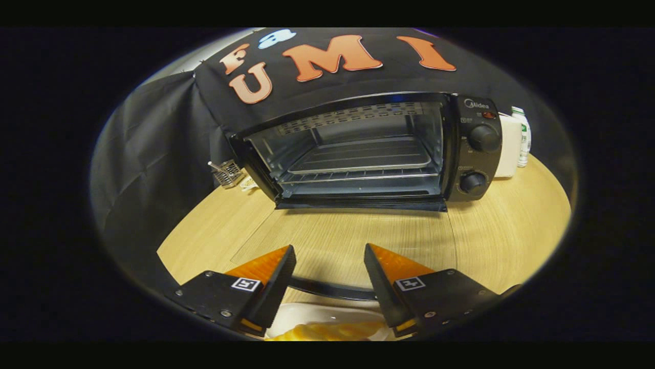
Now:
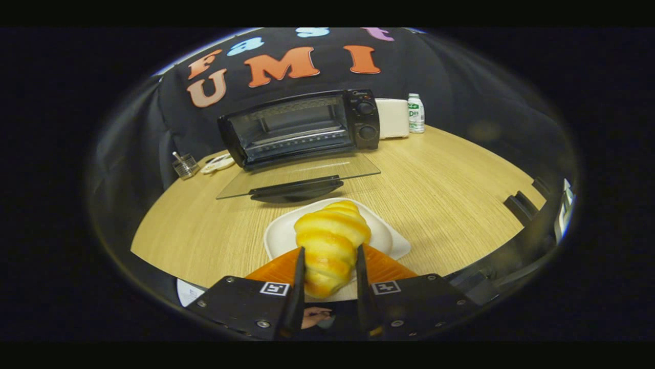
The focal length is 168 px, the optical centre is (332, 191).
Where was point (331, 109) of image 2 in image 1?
[410, 119]
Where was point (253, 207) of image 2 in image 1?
hidden
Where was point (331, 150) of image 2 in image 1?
[409, 203]
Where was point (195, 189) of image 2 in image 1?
[229, 210]
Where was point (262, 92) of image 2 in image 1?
[317, 87]
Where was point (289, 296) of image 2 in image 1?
on the gripper
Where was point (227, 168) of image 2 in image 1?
hidden
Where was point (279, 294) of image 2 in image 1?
on the gripper
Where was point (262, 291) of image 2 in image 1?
on the gripper
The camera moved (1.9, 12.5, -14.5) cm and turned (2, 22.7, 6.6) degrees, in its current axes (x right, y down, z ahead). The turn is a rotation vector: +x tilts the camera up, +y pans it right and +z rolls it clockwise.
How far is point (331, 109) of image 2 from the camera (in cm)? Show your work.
Match in image 1: (410, 119)
Lens distortion: too large to triangulate
Estimated depth ≈ 48.5 cm
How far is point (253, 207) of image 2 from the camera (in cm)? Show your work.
Match in image 1: hidden, so can't triangulate
Estimated depth ≈ 29.3 cm
